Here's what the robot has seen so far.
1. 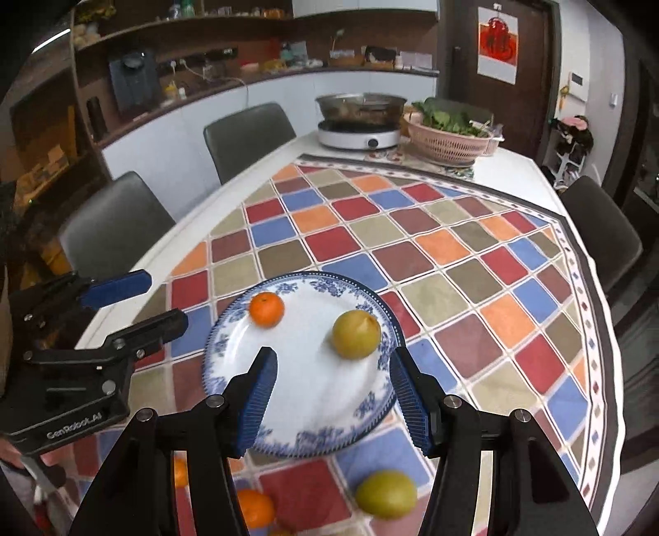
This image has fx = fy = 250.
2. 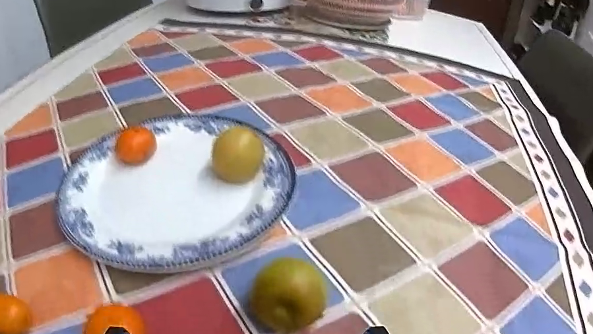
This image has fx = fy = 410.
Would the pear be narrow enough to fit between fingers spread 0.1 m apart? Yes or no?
Yes

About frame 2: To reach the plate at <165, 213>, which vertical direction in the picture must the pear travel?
Up

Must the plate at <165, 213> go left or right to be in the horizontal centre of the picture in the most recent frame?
Right

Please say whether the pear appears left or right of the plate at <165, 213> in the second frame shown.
Right

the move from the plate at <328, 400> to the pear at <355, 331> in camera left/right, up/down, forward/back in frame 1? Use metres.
0.025 m to the right, then 0.068 m up, then 0.004 m forward

